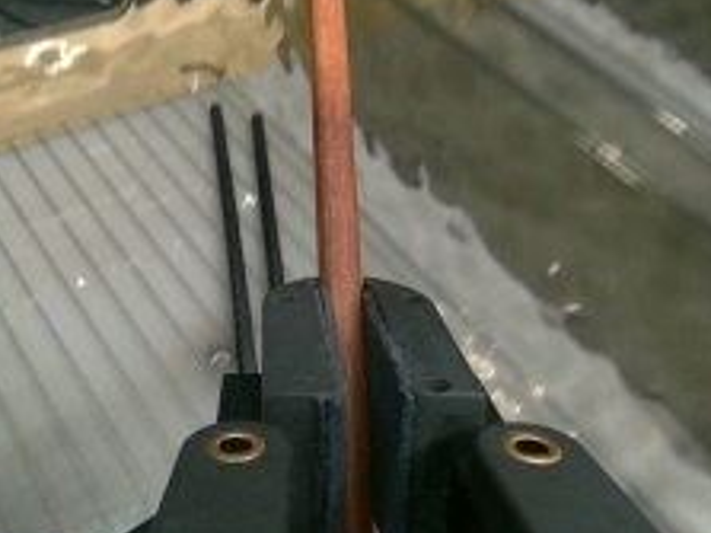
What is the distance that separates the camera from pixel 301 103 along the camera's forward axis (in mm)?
265

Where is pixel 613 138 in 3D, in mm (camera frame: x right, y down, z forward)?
(67, -33, 189)

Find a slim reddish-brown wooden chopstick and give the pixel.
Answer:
(333, 151)

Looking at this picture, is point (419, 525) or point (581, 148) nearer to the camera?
point (419, 525)

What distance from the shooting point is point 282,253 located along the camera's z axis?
22.4 cm

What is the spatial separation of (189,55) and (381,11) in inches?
3.89

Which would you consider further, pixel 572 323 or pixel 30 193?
pixel 30 193

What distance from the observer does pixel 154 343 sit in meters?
0.193

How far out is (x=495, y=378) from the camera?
208 mm

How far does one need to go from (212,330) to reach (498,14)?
0.397 ft

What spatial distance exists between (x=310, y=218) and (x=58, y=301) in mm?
86

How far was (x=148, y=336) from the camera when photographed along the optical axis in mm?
194

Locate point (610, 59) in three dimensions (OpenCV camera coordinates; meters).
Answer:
(0.117, -0.096, 0.339)

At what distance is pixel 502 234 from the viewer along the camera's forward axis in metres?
0.199

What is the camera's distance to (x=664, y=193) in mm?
184

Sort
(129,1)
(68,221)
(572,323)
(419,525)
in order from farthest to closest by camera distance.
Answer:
(129,1), (68,221), (572,323), (419,525)

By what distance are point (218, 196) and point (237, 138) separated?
31mm

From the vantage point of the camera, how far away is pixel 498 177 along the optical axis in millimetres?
192
